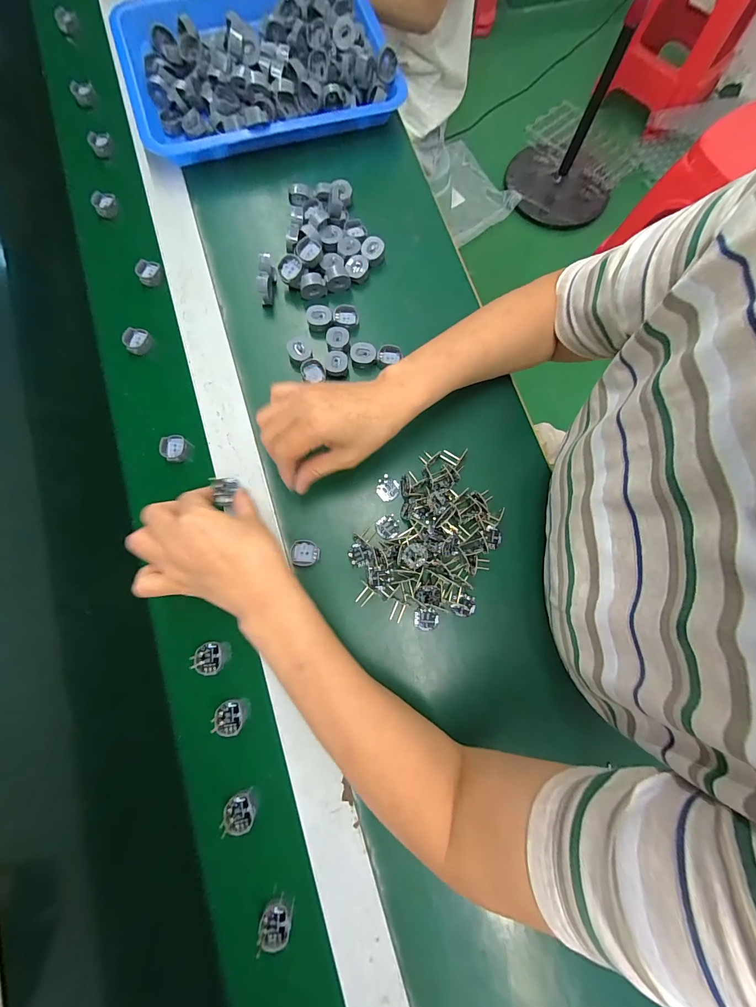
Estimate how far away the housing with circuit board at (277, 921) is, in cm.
30.9
